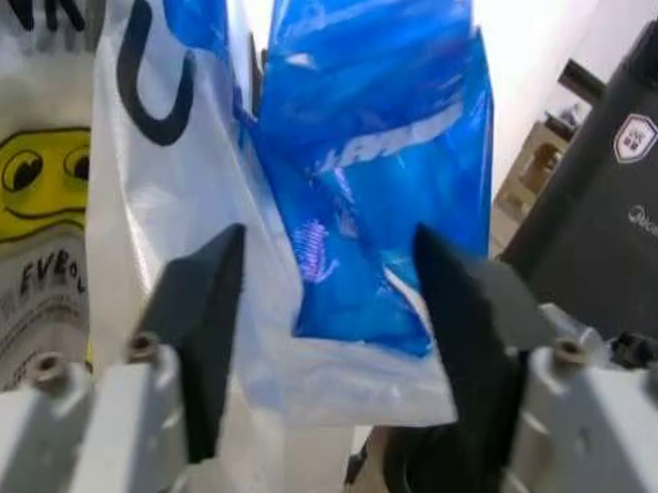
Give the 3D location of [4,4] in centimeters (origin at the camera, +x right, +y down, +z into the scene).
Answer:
(-14.5, -8.2, 18.8)

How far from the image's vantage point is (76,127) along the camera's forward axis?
0.781ft

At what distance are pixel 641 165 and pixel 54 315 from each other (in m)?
0.619

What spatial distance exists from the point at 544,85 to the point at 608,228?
0.530ft

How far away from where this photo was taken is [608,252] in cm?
57.0

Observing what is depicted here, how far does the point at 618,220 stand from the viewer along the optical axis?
563 millimetres

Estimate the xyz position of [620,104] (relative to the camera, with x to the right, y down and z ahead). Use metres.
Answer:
(0.351, -0.128, 0.565)

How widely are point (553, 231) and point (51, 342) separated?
22.87 inches

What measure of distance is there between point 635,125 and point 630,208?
0.237ft

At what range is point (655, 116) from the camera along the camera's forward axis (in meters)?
0.541

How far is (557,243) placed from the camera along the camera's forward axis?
1.970 ft

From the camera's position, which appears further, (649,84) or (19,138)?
(649,84)

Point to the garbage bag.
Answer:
(378,175)

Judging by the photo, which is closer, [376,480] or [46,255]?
[46,255]

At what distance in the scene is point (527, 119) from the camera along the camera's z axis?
0.533 metres

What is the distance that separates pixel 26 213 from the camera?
23.6cm

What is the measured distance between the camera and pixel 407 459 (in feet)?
2.450

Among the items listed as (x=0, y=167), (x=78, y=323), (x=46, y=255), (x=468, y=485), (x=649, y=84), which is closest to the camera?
(x=0, y=167)
